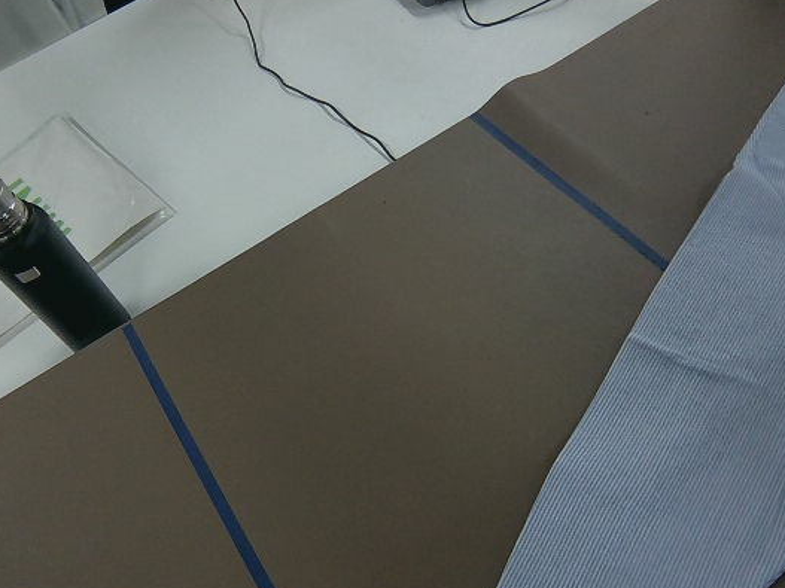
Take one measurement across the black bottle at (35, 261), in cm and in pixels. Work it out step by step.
Real span ~ 6.7 cm
Edges: (9, 287), (63, 234)
Apparent span = sqrt((63 - 9)**2 + (287 - 234)**2) = 76 px
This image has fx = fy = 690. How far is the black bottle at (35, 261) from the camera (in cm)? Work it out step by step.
Distance = focal length * real span / apparent span = 690 * 6.7 / 76 = 60.8 cm
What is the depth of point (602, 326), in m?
0.55
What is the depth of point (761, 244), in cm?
56.2
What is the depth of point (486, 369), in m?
0.55
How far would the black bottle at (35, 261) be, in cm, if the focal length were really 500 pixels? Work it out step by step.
Distance = focal length * real span / apparent span = 500 * 6.7 / 76 = 44.1 cm
